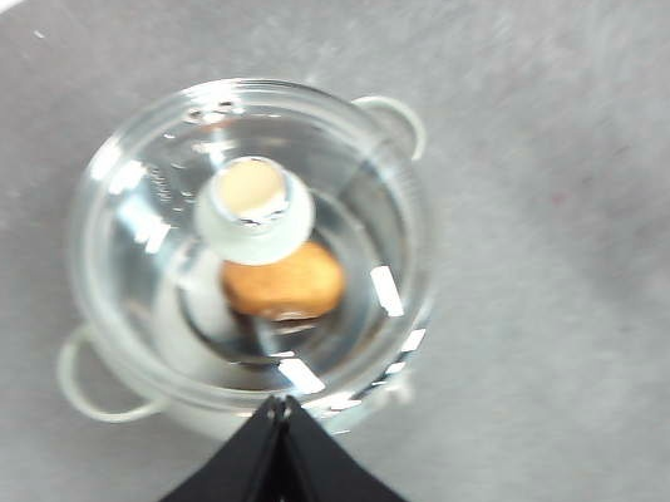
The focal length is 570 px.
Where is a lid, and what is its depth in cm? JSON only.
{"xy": [319, 173], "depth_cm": 43.5}
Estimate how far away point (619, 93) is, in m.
0.574
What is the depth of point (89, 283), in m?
0.370
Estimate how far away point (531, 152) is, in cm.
55.4
